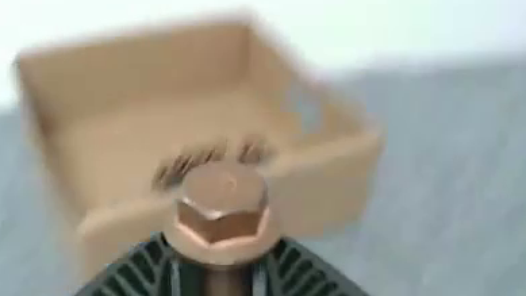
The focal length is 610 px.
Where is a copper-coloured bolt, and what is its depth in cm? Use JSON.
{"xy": [223, 227], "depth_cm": 11.3}
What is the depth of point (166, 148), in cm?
47.4
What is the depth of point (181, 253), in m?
0.115
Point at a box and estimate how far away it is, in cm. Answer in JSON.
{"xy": [127, 110], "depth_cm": 50.1}
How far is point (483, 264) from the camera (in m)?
0.402
